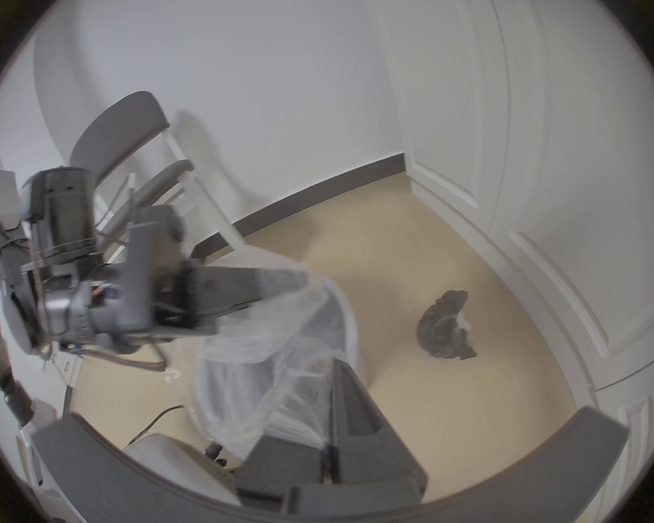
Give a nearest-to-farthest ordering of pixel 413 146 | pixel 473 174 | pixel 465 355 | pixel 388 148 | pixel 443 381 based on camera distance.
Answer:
1. pixel 465 355
2. pixel 443 381
3. pixel 473 174
4. pixel 413 146
5. pixel 388 148

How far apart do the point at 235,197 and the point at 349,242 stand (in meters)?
0.564

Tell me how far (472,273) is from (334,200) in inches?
25.48

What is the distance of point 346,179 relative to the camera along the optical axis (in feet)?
2.695

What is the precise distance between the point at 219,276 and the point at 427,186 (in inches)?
24.93

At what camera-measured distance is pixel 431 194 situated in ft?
1.823

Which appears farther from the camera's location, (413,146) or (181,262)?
(413,146)

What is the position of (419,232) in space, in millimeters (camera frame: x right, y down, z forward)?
(291, -92, 548)

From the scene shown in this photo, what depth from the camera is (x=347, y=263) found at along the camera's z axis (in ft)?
1.844

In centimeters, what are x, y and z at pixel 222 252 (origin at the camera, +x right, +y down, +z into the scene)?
(-54.9, -5.0, 89.7)

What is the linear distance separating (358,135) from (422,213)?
1.379 ft

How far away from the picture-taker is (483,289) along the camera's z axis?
363mm

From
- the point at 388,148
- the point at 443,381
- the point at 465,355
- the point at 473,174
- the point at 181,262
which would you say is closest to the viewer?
the point at 181,262

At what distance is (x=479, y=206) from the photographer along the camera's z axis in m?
0.342

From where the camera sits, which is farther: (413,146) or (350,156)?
(350,156)

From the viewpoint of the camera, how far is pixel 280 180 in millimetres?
768

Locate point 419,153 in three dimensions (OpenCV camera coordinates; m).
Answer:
(0.286, -0.334, 0.490)

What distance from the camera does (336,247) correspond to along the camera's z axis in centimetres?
62.9

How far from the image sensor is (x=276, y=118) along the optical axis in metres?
0.592

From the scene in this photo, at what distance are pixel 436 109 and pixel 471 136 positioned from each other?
0.118 metres

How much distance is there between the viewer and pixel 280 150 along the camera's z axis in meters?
0.681

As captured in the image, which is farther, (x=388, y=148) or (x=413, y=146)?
(x=388, y=148)

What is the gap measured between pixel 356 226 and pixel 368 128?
43.5cm
